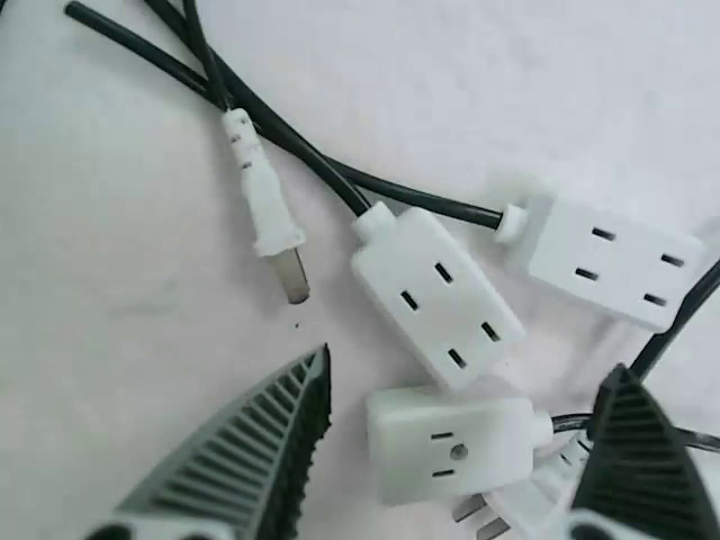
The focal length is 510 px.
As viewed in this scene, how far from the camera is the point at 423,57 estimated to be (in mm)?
152

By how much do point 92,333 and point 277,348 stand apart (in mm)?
56

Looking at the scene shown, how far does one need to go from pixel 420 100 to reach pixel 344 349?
0.081 meters

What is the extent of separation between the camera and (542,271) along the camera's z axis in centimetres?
14.6

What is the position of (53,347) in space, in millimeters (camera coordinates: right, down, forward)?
(-94, 24, 156)

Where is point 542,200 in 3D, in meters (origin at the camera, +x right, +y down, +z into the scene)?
(0.055, -0.021, 0.155)

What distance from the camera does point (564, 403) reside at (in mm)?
173

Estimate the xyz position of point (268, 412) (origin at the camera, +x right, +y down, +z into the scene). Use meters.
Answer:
(-0.018, 0.028, 0.101)

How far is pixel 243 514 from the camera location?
0.259 feet

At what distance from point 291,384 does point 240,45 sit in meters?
0.099

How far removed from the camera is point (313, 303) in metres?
0.160

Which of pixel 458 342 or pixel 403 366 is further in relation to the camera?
pixel 403 366

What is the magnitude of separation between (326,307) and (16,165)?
0.325 ft

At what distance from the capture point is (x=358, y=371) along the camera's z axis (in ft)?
0.542

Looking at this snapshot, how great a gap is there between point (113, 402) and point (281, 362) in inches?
2.11

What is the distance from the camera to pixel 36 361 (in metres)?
0.156

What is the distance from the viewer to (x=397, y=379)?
16.7cm

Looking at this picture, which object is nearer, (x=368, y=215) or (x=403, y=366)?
(x=368, y=215)

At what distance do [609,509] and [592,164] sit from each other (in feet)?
0.360

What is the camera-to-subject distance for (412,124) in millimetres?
155

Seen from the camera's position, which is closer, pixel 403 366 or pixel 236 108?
pixel 236 108
